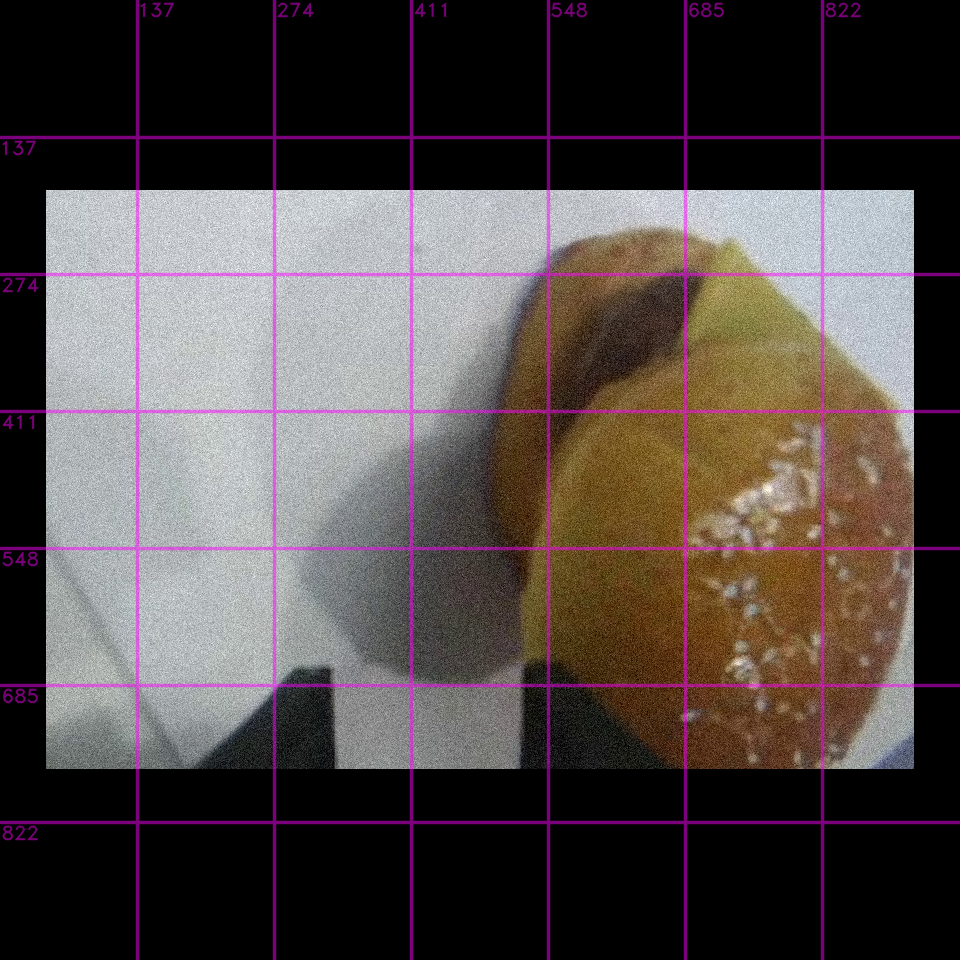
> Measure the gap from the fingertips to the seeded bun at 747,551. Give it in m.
0.056 metres away.
